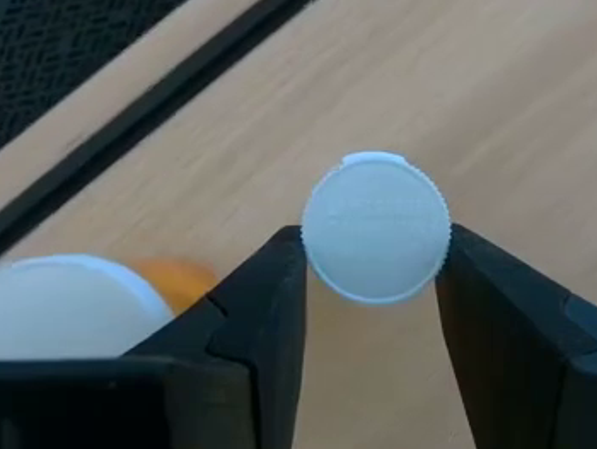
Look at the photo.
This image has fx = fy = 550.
Spin the picture a full turn in its own plane. Which side of the white-capped bottle at (376, 227) is the orange bottle at (178, 285) on then, right or left?
left
The arm nudges the orange bottle at (178, 285) directly toward the white-capped bottle at (376, 227). In which image direction does the orange bottle at (178, 285) move, left or right?
right
